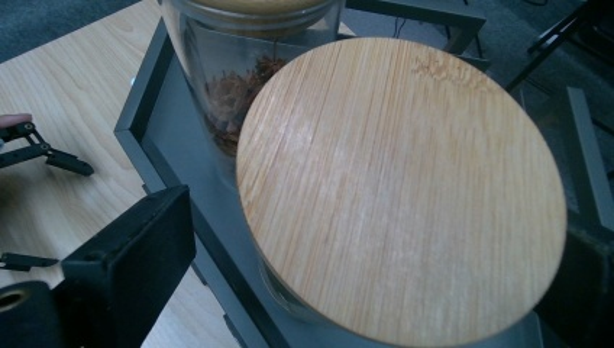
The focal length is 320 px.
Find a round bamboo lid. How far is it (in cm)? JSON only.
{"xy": [403, 189], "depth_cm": 6.2}
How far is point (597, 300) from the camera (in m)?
0.059
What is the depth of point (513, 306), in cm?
5.5
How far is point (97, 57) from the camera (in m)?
0.401
